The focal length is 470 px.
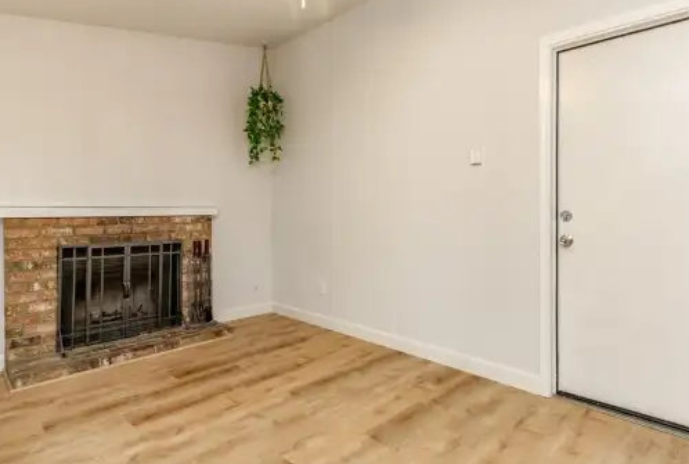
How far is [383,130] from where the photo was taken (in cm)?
355

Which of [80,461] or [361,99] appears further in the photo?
[361,99]

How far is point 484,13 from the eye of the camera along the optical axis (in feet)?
9.49

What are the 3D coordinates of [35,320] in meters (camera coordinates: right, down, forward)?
(-2.27, 0.65, 3.34)

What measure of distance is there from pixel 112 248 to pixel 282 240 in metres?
1.55

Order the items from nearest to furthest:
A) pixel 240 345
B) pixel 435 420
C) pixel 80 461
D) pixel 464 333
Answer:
pixel 80 461 < pixel 435 420 < pixel 464 333 < pixel 240 345

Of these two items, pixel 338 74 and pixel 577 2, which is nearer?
pixel 577 2

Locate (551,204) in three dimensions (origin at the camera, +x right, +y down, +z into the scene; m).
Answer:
(1.16, -0.16, 2.66)

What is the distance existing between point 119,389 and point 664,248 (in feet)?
10.3

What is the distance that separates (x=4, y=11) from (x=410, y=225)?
3.28m

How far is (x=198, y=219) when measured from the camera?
4.15 m

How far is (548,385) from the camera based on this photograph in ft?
8.83

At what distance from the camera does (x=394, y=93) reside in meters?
3.45

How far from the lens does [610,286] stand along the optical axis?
2.49 m

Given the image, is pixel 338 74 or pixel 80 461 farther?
pixel 338 74

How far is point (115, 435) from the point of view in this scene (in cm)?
228

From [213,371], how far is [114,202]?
1.71m

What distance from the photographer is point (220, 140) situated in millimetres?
4389

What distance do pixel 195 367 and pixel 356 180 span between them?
6.13ft

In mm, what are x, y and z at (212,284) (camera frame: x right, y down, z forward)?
(-1232, 490, 4295)

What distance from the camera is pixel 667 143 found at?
89.6 inches

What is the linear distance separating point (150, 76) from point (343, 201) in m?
1.98

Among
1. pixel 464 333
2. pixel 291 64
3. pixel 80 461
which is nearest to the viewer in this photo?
pixel 80 461
